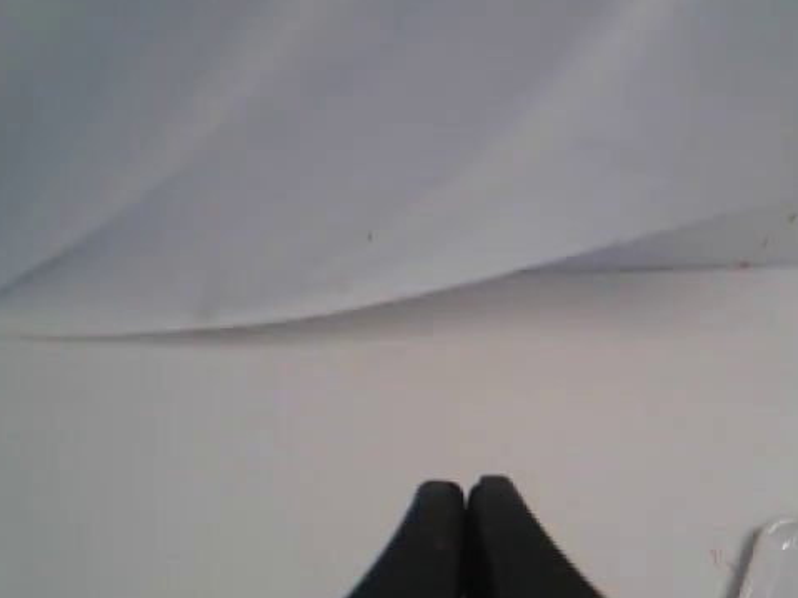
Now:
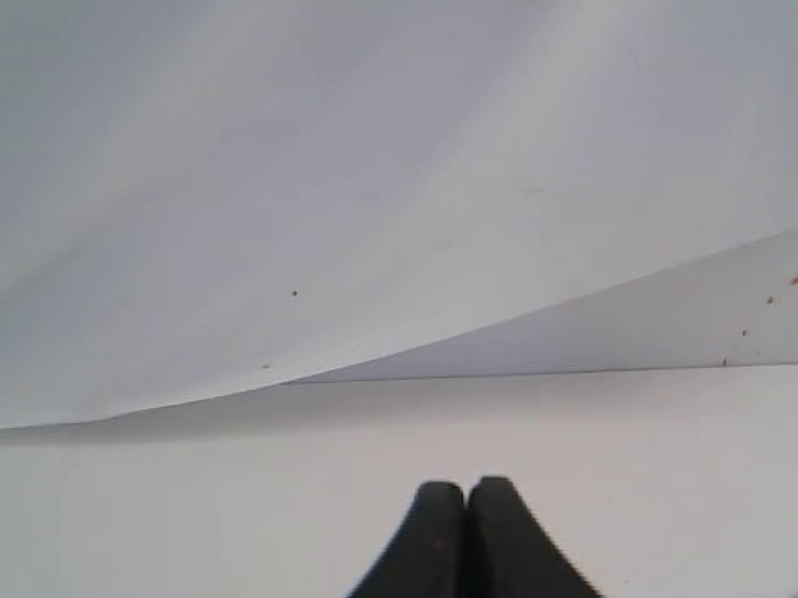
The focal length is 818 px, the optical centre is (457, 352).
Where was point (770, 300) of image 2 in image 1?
[793, 217]
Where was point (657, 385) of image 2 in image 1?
[680, 291]
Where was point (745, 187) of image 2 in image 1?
[775, 152]
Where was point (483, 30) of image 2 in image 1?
[539, 21]
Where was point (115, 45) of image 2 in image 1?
[197, 31]
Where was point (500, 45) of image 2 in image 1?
[555, 34]
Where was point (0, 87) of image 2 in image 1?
[97, 64]
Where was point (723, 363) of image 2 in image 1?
[744, 264]
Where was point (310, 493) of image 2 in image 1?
[388, 409]
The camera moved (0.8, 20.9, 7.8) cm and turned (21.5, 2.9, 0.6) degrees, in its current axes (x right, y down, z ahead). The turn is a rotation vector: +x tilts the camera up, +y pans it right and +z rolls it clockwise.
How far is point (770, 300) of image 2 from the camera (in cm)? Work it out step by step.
Same point in image 1: (793, 217)
Lens distortion: small
Without the rotation = (793, 217) rotated by (-21.5, -2.9, -0.6) degrees = (748, 524)
Parallax in y = 524 − 300 = 224 px
Pixels from centre = 524 − 352 = 172 px
Depth = (focal length × move down − pixels from centre × move ahead) ÷ parallax = (818 × 20.9 − 172 × 7.8) ÷ 224 = (17096.2 − 1341.6) ÷ 224 = 15754.6 ÷ 224 = 70.3 cm
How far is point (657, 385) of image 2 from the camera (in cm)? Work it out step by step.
Same point in image 1: (680, 291)
Lens distortion: small
Without the rotation = (680, 291) rotated by (-21.5, -2.9, -0.6) degrees = (645, 602)
Parallax in y = 602 − 385 = 217 px
Pixels from centre = 602 − 352 = 250 px
Depth = (focal length × move down − pixels from centre × move ahead) ÷ parallax = (818 × 20.9 − 250 × 7.8) ÷ 217 = (17096.2 − 1950) ÷ 217 = 15146.2 ÷ 217 = 69.8 cm
